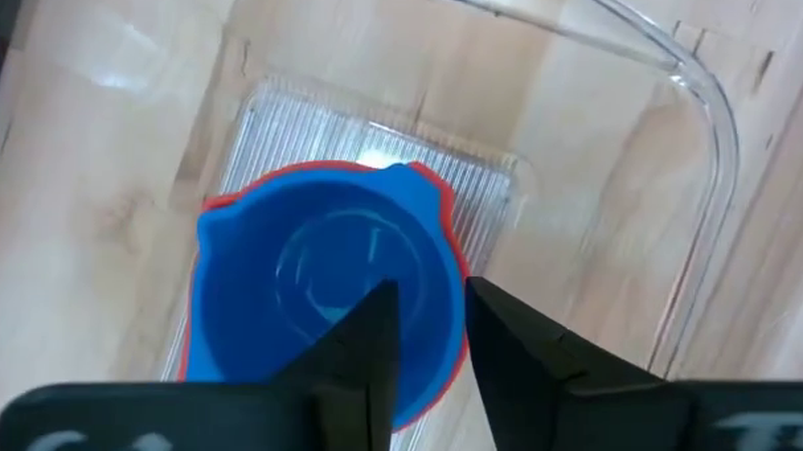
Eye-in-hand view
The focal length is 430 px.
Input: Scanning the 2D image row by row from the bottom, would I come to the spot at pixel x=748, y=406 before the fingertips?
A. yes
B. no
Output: A
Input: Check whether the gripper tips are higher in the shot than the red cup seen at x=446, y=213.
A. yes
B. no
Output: B
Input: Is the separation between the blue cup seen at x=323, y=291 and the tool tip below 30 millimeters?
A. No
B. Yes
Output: A
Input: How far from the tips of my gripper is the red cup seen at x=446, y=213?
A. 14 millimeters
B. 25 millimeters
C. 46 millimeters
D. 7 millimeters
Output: B
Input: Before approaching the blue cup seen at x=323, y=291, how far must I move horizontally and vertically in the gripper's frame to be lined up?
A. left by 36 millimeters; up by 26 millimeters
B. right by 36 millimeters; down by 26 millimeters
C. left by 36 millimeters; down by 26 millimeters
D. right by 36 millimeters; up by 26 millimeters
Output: C
